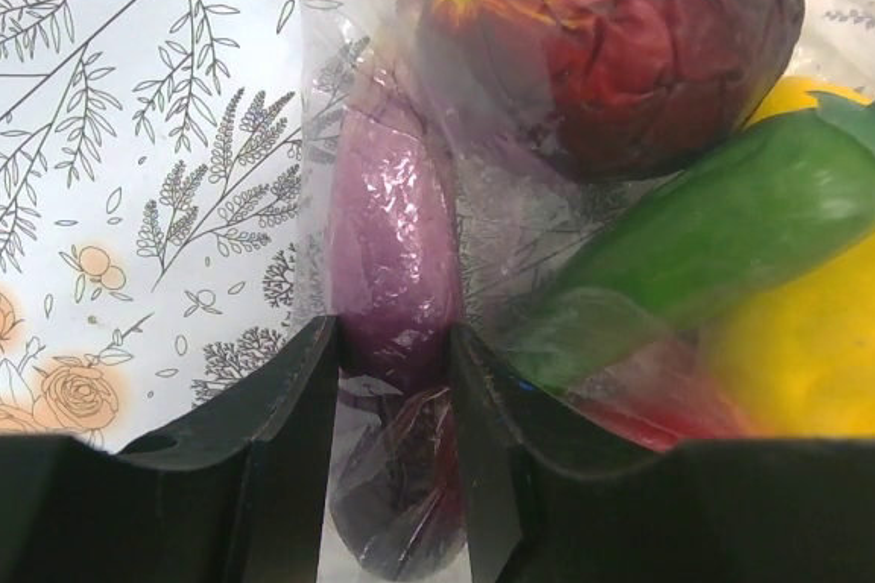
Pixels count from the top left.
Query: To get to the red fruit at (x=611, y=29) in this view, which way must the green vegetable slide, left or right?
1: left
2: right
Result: 1
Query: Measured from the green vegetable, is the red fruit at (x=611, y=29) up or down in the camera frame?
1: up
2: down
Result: 1
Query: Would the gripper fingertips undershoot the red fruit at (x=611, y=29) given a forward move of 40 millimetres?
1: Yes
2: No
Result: 2
